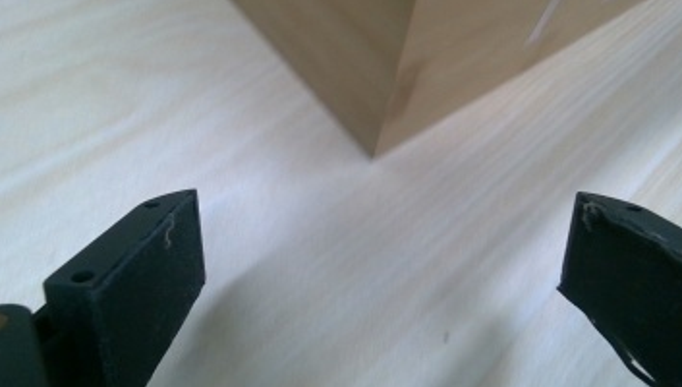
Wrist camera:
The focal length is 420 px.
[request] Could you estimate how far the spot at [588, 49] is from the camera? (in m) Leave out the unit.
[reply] 0.167
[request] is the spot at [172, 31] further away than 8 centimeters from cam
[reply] yep
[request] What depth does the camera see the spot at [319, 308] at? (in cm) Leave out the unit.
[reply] 10.8
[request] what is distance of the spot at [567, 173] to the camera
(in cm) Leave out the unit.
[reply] 13.5
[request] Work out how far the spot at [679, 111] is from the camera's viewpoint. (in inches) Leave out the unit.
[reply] 6.1
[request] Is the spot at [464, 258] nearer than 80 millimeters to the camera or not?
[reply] nope
